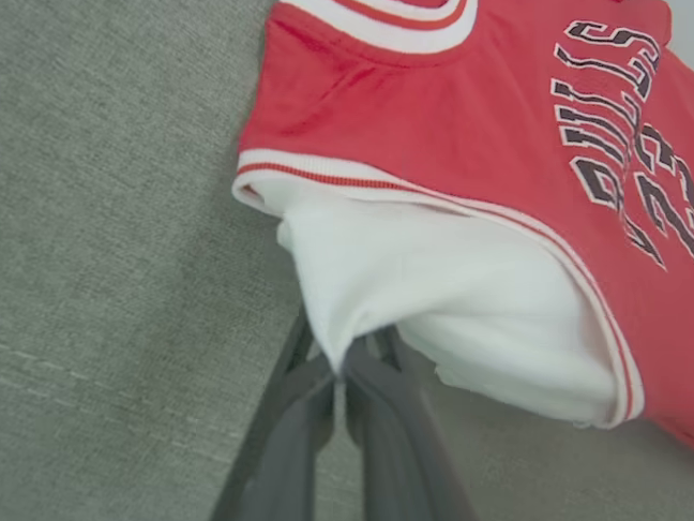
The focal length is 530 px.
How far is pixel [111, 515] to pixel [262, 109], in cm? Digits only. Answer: 11.9
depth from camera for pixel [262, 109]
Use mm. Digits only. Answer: 160
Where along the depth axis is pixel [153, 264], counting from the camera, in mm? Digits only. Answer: 137
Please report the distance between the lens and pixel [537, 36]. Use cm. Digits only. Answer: 26.6
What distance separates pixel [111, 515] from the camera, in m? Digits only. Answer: 0.121
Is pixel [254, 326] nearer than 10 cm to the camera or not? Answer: No.
